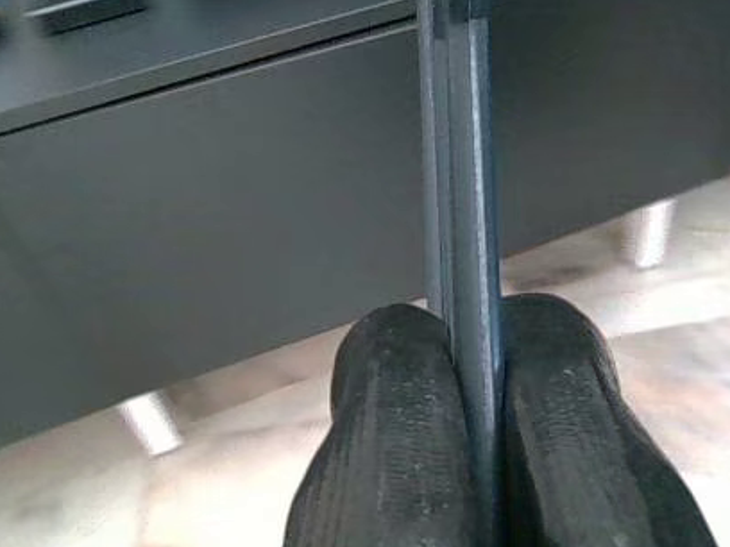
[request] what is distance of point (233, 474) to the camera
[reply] 37.1 inches
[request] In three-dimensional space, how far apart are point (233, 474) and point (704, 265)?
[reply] 29.4 inches
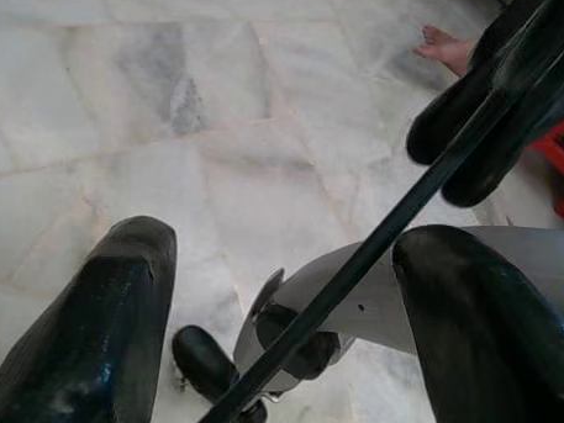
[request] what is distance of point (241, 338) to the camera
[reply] 24.1 inches
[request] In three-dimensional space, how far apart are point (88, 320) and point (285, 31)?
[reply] 43.9 inches
